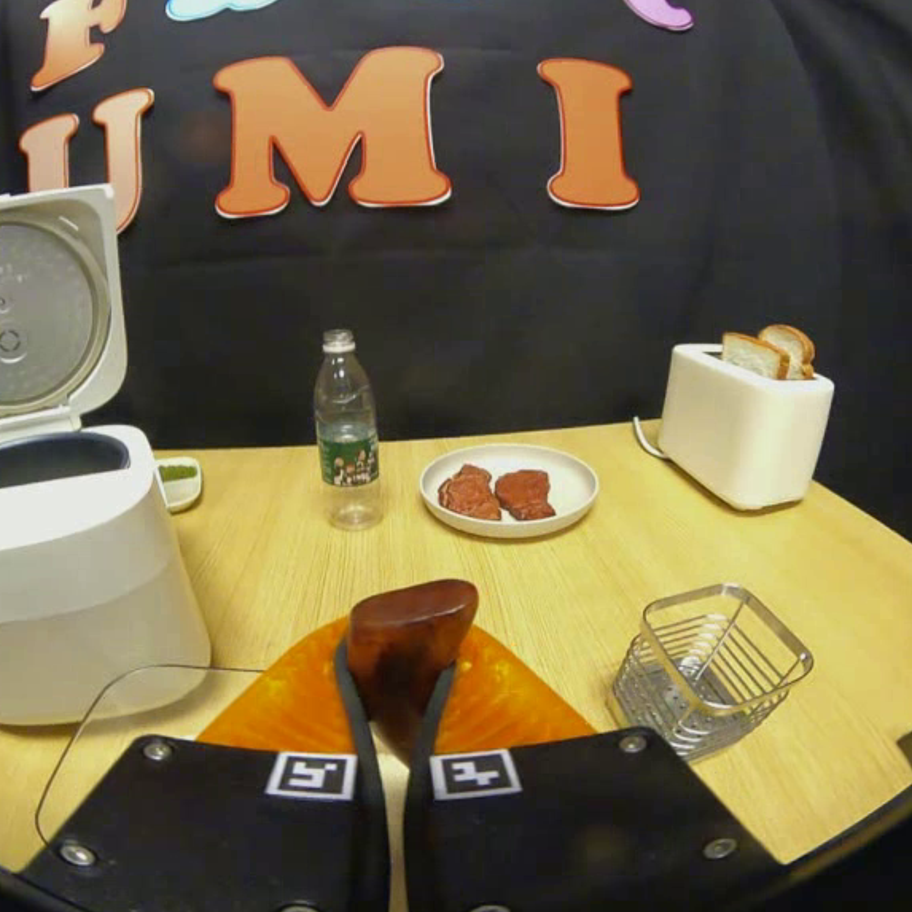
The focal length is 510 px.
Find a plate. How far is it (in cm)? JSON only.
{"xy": [500, 456], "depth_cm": 63.9}
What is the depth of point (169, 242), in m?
0.74
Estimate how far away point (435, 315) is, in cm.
77.1
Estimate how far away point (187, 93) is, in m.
0.65
